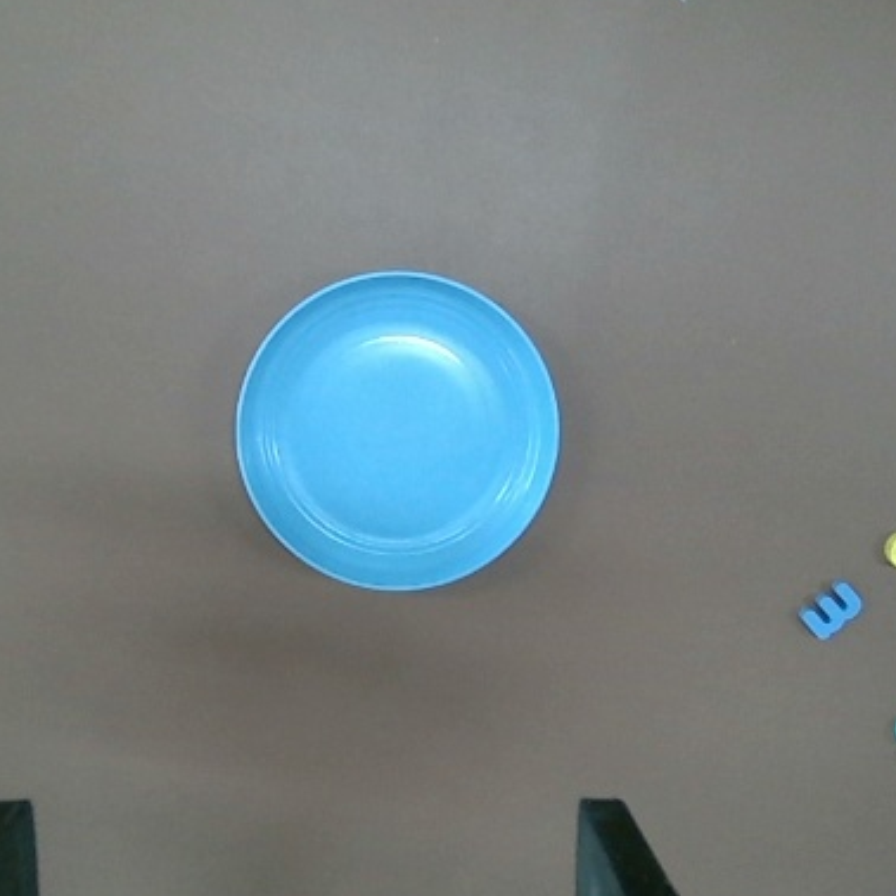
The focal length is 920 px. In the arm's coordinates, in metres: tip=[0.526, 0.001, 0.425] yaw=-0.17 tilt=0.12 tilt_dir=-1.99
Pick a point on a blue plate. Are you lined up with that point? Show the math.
Blue plate: pixel (399, 416)
Going straight down, the gripper lands at: (371, 433)
Offset right in the image: about 0.017 m
Offset up in the image: about 0.011 m
Image right, in the arm's axes = (cos(yaw), sin(yaw)) = (cos(-0.17), sin(-0.17)) = (0.986, -0.169)
Image up, in the arm's axes = (-sin(yaw), cos(yaw)) = (0.169, 0.986)
Move = offset right * image right + offset up * image up = 0.017 * (0.986, -0.169) + 0.011 * (0.169, 0.986) = (0.019, 0.008) m
New position = tip + move = (0.526, 0.001) + (0.019, 0.008) = (0.545, 0.009) m
Distance to move = sqrt(0.019^2 + 0.008^2) = 0.021 m
Lined up (within 0.02 m)? 0.021 >= 0.02, so no
